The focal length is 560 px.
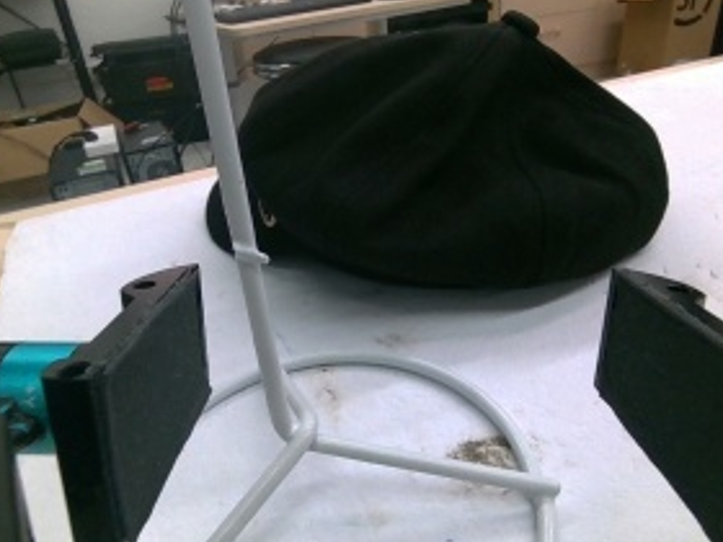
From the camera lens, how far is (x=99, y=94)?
2.68m

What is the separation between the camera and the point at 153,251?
1.142 ft

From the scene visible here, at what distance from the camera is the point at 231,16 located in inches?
58.22

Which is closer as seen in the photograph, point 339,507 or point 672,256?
point 339,507

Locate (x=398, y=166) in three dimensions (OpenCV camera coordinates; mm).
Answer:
(17, -47, 254)

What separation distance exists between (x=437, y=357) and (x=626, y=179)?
0.409 feet

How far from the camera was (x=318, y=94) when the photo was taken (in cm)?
28.0

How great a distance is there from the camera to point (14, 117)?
2.42 metres

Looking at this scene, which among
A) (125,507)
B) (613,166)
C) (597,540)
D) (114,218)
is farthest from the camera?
(114,218)

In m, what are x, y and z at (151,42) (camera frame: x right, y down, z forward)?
(-0.986, -1.070, 2.597)

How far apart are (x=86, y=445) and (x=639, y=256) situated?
28.9 cm

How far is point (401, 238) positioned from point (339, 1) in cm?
156.8

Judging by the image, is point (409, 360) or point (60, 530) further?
point (409, 360)

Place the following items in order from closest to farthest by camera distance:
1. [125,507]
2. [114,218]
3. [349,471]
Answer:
[125,507] < [349,471] < [114,218]

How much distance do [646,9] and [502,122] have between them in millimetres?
3016

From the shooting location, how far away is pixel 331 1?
5.338 feet

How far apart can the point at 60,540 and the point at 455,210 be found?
194mm

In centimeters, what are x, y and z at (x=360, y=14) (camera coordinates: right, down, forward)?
(-0.4, -67.7, 147.6)

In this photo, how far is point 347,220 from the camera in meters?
0.25

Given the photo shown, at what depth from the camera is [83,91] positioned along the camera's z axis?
2.66 meters

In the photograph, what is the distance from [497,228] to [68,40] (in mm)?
2986

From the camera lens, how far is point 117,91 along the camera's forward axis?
8.488 feet

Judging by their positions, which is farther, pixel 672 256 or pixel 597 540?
pixel 672 256
